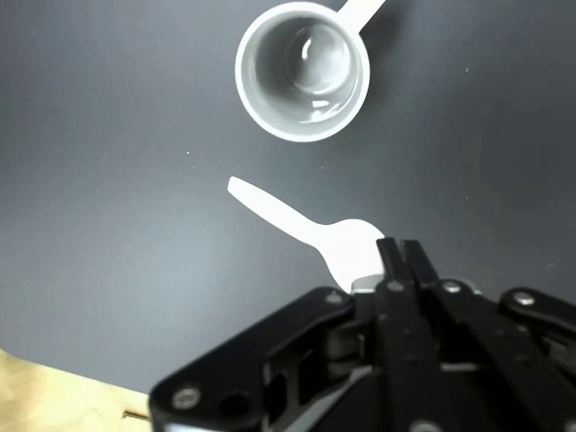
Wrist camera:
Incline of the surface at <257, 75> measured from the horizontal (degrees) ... 86°
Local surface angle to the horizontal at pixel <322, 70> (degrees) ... 2°
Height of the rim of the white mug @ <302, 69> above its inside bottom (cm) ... 12.5 cm
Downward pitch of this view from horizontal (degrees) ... 64°
